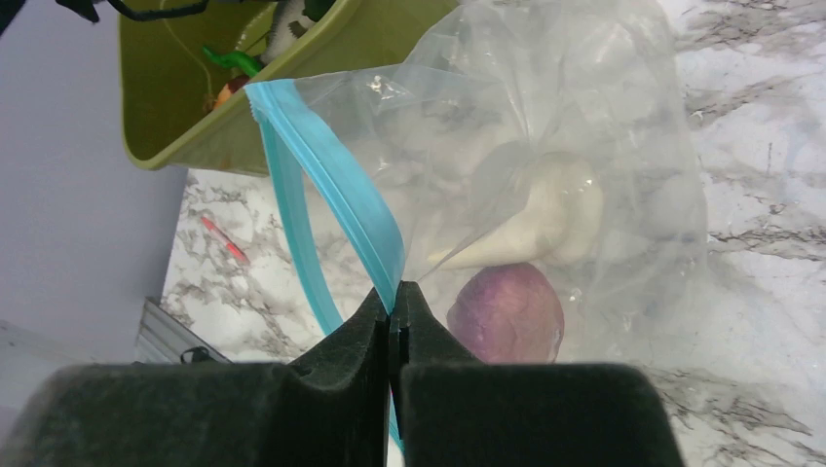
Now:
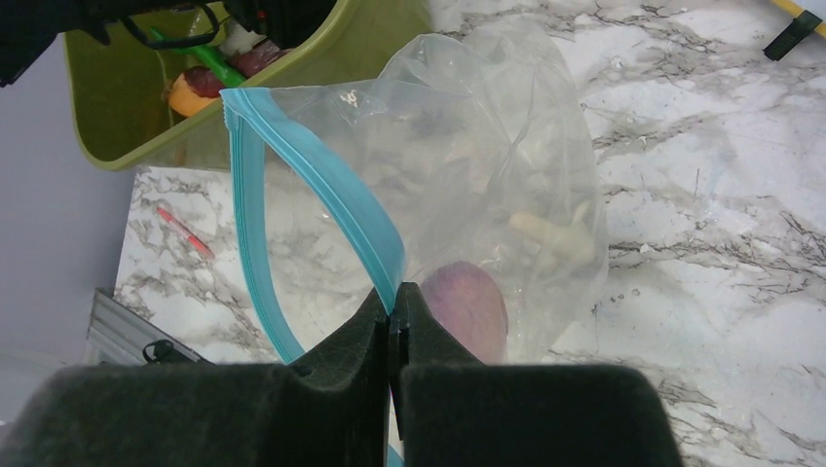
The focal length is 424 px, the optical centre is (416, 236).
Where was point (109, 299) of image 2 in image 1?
[156, 307]
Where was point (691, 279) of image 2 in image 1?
[767, 274]
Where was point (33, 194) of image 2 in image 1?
[94, 203]
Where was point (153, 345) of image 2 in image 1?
[190, 352]
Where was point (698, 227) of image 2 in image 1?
[774, 211]
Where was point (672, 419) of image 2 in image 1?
[751, 448]
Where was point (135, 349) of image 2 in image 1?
[175, 356]
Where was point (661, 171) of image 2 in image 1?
[723, 149]
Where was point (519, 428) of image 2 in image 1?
on the gripper
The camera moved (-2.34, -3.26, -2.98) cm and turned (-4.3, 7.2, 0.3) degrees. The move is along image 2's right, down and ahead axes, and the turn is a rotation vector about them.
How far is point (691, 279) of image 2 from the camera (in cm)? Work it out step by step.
In image 1: (767, 274)
Lens distortion: small
Without the rotation = (767, 274) rotated by (4.3, -7.2, -0.3) degrees = (684, 239)
Shift in y = 239 - 279 = -40 px
Pixels from centre = 239 - 236 = 3 px
Depth = (focal length * move down - pixels from centre * move ahead) / shift = (424 * (-3.26) - 3 * (-2.98)) / (-40) = (-1382.24 - (-8.94)) / (-40) = -1373.3 / (-40) = 34.3 cm
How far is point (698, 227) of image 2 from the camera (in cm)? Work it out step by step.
In image 1: (774, 211)
Lens distortion: small
Without the rotation = (774, 211) rotated by (4.3, -7.2, -0.3) degrees = (693, 181)
Shift in y = 181 - 227 = -46 px
Pixels from centre = 181 - 236 = -55 px
Depth = (focal length * move down - pixels from centre * move ahead) / shift = (424 * (-3.26) - (-55) * (-2.98)) / (-46) = (-1382.24 - 163.9) / (-46) = -1546.14 / (-46) = 33.6 cm
